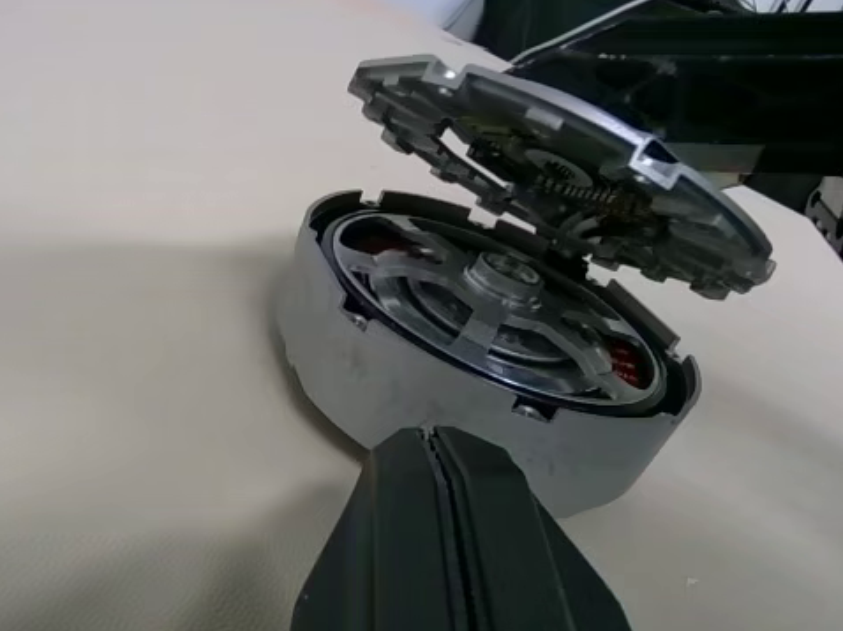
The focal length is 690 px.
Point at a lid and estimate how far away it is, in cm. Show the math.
Position in the image: (549, 161)
Edges: (358, 67), (767, 277)
Apparent size = √((767 − 358)² + (277 − 67)²) = 460 px
Actual size ≈ 8.1 cm
Depth = focal length × actual size ÷ apparent size = 690 × 8.1 ÷ 460 = 12.2 cm
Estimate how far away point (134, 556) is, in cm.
10.3
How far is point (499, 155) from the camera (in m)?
0.13
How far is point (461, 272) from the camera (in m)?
0.14
